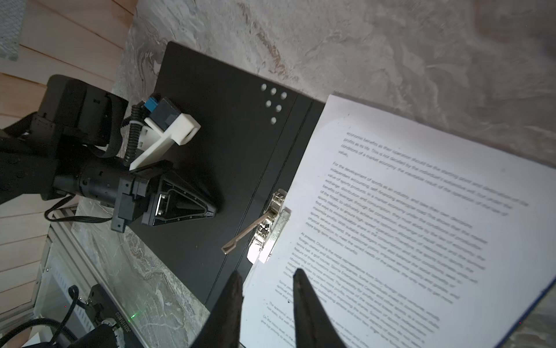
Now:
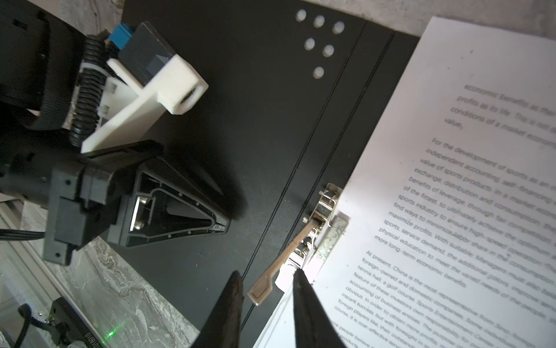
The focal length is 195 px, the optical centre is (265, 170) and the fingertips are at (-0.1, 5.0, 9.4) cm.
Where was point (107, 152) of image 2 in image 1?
[143, 168]
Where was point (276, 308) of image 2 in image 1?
[247, 275]
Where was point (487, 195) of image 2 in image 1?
[363, 195]
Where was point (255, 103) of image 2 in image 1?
[235, 138]
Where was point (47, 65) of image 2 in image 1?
[111, 122]
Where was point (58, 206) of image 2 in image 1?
[121, 198]
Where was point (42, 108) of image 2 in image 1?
[108, 146]
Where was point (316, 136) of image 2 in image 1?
[272, 159]
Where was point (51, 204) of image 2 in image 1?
[118, 196]
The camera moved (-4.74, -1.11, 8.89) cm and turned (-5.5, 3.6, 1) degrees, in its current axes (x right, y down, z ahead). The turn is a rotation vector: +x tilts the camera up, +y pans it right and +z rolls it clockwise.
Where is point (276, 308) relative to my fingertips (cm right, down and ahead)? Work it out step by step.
Match in image 1: (247, 275)
Lens distortion: small
Corrected for the turn = (247, 275) rotated by (5.5, -3.6, -1) degrees = (237, 253)
Parallax in y = 253 - 308 = -55 px
Pixels from centre = 253 - 170 = 83 px
Depth = (focal length * move down - pixels from centre * move ahead) / parallax = (195 * (-1.11) - 83 * 8.89) / (-55) = (-216.45 - 737.87) / (-55) = -954.32 / (-55) = 17.4 cm
Right of the camera ~ 1.0 cm
Down from the camera ~ 11.7 cm
Offset = (right, down, depth) - fingertips = (1.0, 11.7, 17.4) - (-0.1, 5.0, 9.4) = (1.1, 6.7, 8.0) cm
Between the fingers? no
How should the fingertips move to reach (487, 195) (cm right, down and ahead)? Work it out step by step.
Match in image 1: (363, 195)
Lens distortion: small
Corrected for the turn = (363, 195) rotated by (5.5, -3.6, -1) degrees = (348, 174)
Parallax in x = 348 - 487 = -139 px
Pixels from centre = 348 - 265 = 83 px
Depth = (focal length * move right - pixels from centre * move ahead) / parallax = (195 * (-4.74) - 83 * 8.89) / (-139) = (-924.3 - 737.87) / (-139) = -1662.17 / (-139) = 12.0 cm
Right of the camera ~ 13.8 cm
Down from the camera ~ 1.4 cm
Offset = (right, down, depth) - fingertips = (13.8, 1.4, 12.0) - (-0.1, 5.0, 9.4) = (13.9, -3.6, 2.6) cm
Between the fingers? no
